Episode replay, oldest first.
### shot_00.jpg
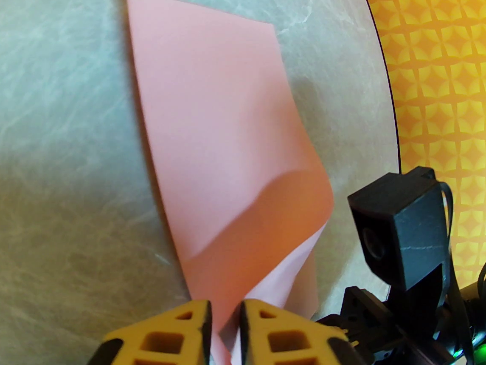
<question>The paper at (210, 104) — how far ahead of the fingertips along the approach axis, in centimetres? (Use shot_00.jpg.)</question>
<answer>4.8</answer>
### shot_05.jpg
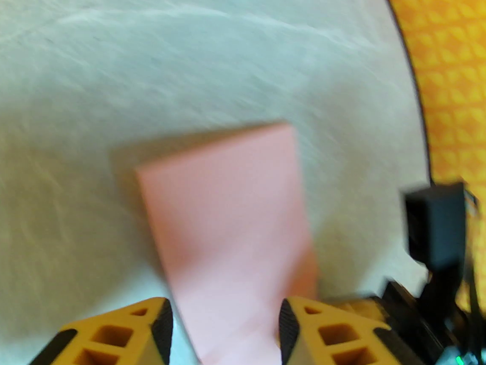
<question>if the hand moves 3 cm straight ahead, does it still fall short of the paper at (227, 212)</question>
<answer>yes</answer>
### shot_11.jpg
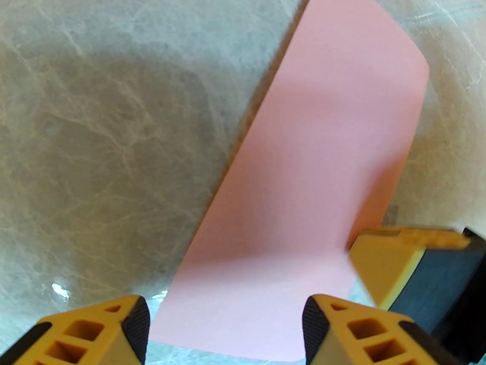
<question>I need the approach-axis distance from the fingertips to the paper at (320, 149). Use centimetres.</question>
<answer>4.6</answer>
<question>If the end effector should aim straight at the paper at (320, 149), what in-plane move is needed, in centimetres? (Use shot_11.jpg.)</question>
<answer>5.2 to the right; 3.4 up</answer>
